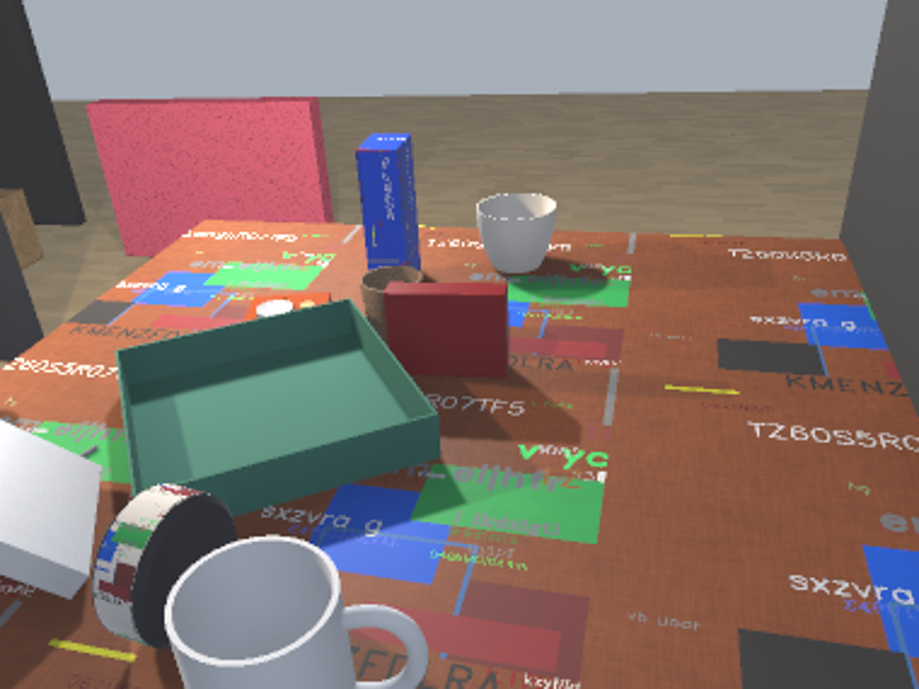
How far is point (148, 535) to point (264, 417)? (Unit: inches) about 9.4 inches
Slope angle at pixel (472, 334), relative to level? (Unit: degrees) about 90°
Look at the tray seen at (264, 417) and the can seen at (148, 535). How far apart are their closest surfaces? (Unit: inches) about 1.5 inches
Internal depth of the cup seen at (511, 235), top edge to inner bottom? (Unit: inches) about 2.3 inches
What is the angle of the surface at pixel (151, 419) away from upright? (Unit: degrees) about 90°
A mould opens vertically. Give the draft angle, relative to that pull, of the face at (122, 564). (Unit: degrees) about 43°
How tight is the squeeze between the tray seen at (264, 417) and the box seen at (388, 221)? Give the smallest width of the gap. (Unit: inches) about 3.7 inches
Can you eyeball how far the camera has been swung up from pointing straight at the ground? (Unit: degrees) about 61°
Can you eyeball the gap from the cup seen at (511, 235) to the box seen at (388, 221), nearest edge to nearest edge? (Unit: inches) about 2.4 inches
